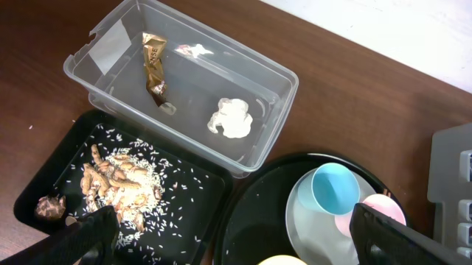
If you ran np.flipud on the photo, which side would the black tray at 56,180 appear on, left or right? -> Left.
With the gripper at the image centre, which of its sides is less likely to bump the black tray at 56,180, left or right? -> Right.
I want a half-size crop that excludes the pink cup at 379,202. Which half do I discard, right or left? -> Right.
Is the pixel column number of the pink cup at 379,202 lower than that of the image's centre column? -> No.
